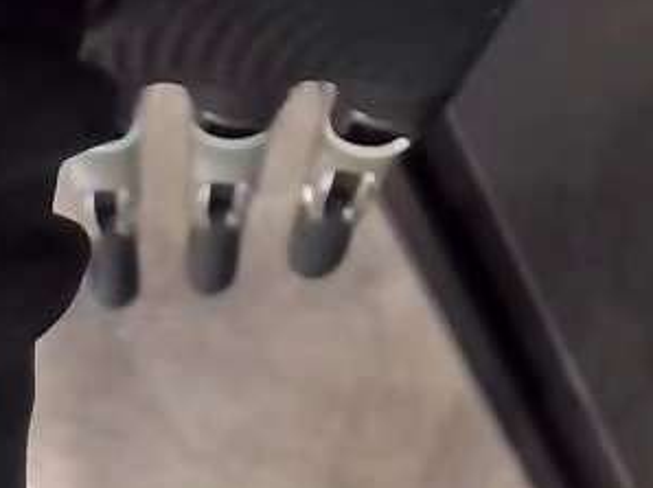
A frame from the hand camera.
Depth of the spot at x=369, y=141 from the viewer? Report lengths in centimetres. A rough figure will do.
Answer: 14
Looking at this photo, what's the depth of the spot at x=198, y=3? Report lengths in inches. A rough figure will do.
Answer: 3
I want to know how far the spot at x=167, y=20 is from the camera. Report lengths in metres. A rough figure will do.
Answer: 0.07
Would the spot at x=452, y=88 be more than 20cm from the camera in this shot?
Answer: nope
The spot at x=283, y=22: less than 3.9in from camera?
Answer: yep
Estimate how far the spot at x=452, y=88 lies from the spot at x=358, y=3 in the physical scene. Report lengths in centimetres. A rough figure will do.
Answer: 3
